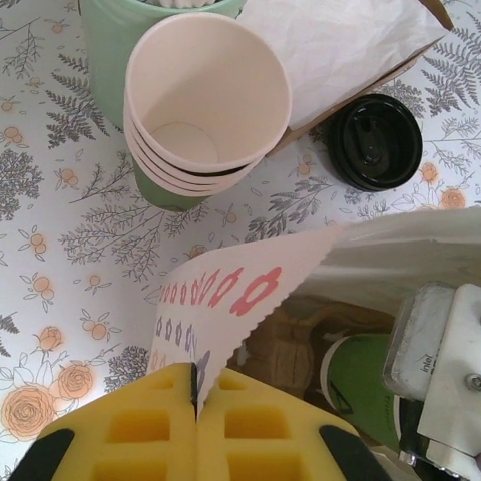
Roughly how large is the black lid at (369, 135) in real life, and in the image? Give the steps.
True size ≈ 8.8 cm
Opposite edges: (353, 102), (396, 187)
Size in pixels = sqrt((396 - 353)^2 + (187 - 102)^2) = 95 px
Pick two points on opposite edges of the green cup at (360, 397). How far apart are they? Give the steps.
True size ≈ 6.3 cm
Opposite edges: (350, 337), (367, 434)
Size in pixels = sqrt((367 - 350)^2 + (434 - 337)^2) = 98 px
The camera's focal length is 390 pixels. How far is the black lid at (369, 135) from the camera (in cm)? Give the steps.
Distance = focal length * true size / size in pixels = 390 * 8.8 / 95 = 36.1 cm
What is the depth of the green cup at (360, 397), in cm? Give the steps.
Distance = focal length * true size / size in pixels = 390 * 6.3 / 98 = 25.1 cm
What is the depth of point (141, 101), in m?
0.231
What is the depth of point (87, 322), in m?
0.322
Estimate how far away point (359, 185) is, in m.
0.364
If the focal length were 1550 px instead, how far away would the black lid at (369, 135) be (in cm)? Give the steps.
Distance = focal length * true size / size in pixels = 1550 * 8.8 / 95 = 143.6 cm
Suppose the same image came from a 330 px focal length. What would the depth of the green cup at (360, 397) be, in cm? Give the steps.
Distance = focal length * true size / size in pixels = 330 * 6.3 / 98 = 21.2 cm
